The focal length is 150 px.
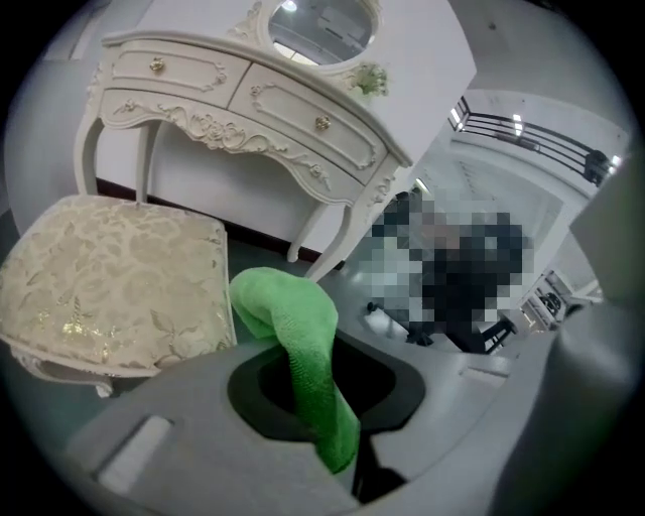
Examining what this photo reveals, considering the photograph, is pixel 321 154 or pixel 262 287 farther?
pixel 321 154

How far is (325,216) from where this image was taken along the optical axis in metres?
0.941

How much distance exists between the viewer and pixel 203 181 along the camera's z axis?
619 millimetres

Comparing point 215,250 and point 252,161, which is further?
point 252,161

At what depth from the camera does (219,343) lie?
12.5 cm

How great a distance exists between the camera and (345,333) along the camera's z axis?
0.092 meters

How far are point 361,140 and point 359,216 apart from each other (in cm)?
22.7

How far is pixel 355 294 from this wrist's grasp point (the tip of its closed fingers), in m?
1.093

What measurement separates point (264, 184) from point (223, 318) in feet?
2.472

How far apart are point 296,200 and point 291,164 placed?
51.0 cm

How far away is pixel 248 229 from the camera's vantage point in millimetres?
847

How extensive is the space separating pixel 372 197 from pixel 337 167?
0.160 meters

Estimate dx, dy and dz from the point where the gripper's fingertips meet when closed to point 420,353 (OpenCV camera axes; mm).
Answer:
(37, -8, -54)

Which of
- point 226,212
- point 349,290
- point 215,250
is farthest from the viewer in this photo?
point 349,290

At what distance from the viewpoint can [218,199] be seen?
0.697 metres

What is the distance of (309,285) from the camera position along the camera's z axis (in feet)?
0.331

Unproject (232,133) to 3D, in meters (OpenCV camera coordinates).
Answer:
(-0.200, -0.269, 0.253)

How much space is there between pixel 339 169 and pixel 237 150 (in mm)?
250

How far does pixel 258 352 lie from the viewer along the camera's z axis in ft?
0.235

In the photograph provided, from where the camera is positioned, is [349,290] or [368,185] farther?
[349,290]

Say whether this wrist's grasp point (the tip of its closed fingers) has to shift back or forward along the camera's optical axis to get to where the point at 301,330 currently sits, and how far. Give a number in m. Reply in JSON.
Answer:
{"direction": "back", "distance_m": 0.031}

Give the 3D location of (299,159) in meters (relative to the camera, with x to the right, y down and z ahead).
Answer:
(-0.054, -0.227, 0.324)

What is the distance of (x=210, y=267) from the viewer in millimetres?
175

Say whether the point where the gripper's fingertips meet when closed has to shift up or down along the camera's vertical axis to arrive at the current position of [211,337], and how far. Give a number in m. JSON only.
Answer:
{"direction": "down", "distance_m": 0.029}

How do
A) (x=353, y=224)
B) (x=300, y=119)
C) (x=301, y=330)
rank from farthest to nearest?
(x=353, y=224), (x=300, y=119), (x=301, y=330)

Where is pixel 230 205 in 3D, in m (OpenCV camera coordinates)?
(-0.507, -0.276, 0.739)

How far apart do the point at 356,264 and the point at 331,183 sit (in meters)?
1.148
